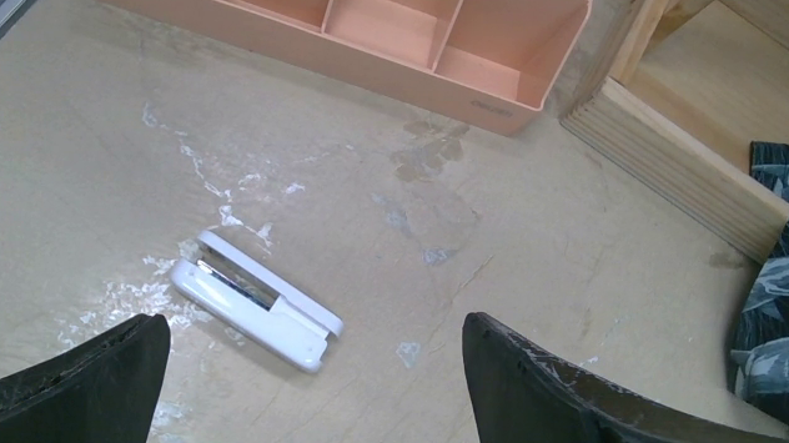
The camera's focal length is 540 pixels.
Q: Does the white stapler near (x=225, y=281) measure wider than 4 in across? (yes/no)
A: no
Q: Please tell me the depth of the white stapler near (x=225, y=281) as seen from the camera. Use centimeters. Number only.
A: 31.4
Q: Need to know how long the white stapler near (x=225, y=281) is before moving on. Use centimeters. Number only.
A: 9.1
